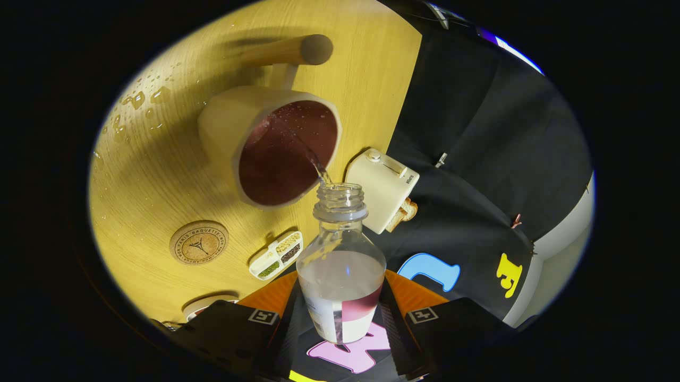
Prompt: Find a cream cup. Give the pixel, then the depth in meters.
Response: (x=239, y=124), 0.05 m

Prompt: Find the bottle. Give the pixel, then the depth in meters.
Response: (x=341, y=276), 0.09 m

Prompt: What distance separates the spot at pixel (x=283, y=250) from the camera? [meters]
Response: 0.33

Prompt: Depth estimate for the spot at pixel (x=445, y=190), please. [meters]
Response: 0.91

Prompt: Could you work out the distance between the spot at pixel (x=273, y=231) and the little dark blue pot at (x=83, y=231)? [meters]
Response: Not in view.

